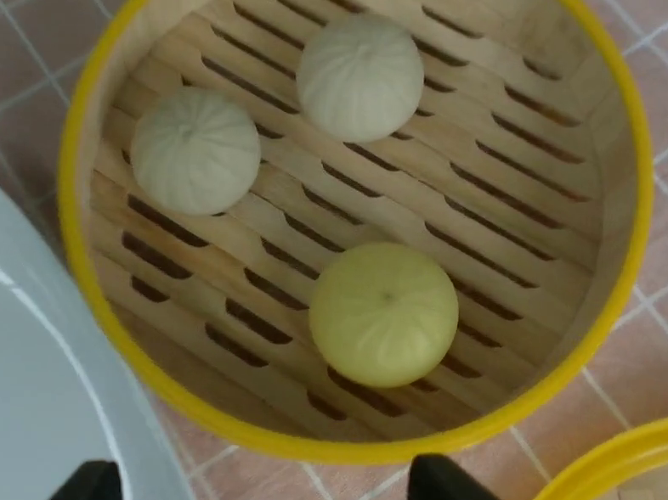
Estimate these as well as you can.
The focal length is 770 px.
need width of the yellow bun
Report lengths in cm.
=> The span of the yellow bun from edge to edge is 5.2 cm.
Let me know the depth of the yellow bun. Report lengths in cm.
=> The yellow bun has a depth from the camera of 26.6 cm.
